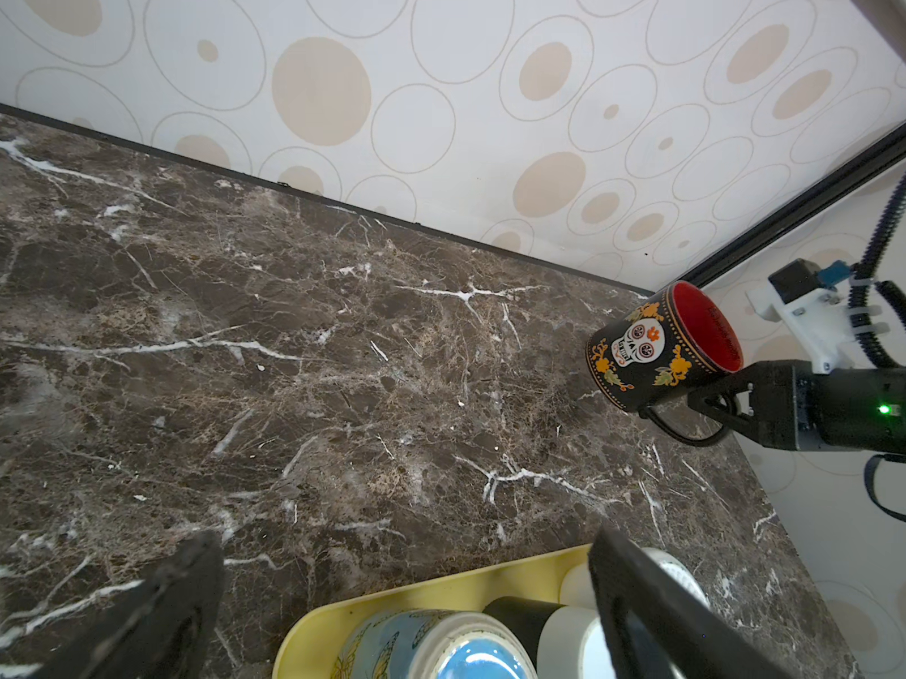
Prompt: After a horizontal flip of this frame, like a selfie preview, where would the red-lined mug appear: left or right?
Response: left

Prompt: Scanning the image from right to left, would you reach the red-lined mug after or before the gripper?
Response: before

